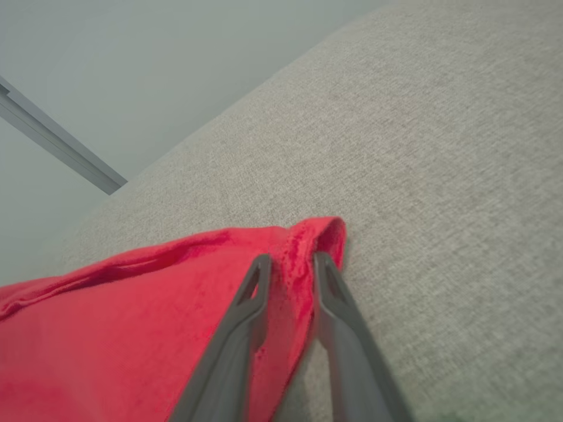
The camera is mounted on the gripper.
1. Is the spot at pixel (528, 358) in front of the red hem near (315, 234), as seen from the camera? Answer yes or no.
yes
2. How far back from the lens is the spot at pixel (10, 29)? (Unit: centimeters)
39.9 centimeters from the camera.
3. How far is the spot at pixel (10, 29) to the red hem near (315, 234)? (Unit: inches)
Best guess: 21.6 inches.
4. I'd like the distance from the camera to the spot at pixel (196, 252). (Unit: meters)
I'd estimate 0.137 meters.
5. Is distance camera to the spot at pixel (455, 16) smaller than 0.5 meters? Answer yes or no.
yes
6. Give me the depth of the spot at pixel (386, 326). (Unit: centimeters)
Depth: 8.5 centimeters.
